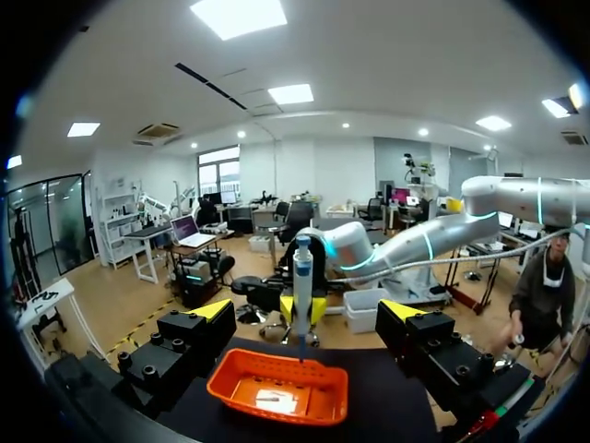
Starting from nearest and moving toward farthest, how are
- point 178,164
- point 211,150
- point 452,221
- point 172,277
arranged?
point 452,221 → point 172,277 → point 178,164 → point 211,150

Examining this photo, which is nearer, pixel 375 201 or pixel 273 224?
pixel 273 224

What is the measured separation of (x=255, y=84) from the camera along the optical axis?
1.966 meters

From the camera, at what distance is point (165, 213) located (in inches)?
81.06

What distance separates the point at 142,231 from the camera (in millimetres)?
2316

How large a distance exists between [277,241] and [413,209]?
9.933 ft

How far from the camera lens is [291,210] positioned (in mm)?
2912

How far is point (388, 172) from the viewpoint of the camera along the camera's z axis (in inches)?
184.70

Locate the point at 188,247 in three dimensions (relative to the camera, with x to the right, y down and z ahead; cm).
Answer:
(-109.7, 15.9, 161.2)

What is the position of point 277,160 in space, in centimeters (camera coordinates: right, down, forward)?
(-74.3, -189.6, 497.2)

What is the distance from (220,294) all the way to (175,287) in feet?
2.503

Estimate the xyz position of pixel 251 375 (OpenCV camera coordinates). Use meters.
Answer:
(-0.145, 0.391, 0.411)

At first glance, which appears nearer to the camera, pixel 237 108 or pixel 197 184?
pixel 237 108

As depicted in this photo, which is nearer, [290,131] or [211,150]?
[290,131]

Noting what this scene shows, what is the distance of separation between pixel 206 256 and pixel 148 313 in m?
1.213

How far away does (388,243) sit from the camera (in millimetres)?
480

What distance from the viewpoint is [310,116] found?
10.560ft

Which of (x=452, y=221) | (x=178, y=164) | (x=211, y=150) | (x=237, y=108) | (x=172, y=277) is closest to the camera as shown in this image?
(x=452, y=221)

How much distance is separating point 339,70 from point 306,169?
313.7 centimetres

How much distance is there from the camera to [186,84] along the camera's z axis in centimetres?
152.6

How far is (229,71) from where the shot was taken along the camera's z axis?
1.532 meters

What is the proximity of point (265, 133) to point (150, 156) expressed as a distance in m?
3.102

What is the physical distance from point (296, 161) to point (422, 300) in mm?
4244
